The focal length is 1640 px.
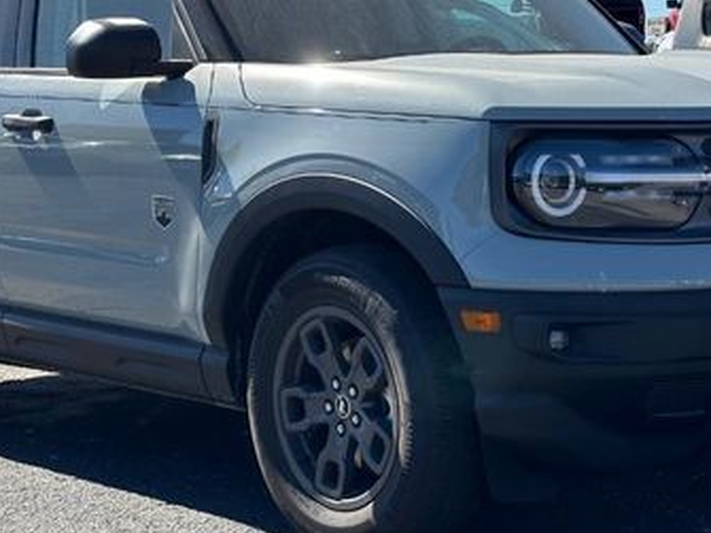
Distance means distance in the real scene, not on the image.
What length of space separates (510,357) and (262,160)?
103 cm

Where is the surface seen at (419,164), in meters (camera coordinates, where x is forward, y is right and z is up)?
(4.14, 0.16, 0.26)

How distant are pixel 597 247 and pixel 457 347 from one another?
458 mm

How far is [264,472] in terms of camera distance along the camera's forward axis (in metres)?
4.65

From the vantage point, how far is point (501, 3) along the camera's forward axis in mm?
5494

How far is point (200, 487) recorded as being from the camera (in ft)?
17.4

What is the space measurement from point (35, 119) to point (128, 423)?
1.47 meters

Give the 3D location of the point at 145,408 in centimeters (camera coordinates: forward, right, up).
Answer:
(653, -83, -56)

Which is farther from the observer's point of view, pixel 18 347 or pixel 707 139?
pixel 18 347

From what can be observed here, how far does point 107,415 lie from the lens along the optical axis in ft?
21.2

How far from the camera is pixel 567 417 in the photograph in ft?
13.0

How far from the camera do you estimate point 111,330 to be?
16.9 feet

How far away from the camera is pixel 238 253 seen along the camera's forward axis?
15.1 ft

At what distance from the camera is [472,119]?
4.05 metres

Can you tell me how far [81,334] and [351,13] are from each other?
1.32 m

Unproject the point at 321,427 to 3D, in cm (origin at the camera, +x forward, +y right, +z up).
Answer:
(456, -9, -44)

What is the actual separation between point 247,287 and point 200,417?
5.70 ft

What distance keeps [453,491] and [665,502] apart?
1.01 meters

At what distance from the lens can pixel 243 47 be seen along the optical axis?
4853mm

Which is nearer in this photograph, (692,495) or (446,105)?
(446,105)

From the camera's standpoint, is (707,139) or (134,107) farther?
(134,107)
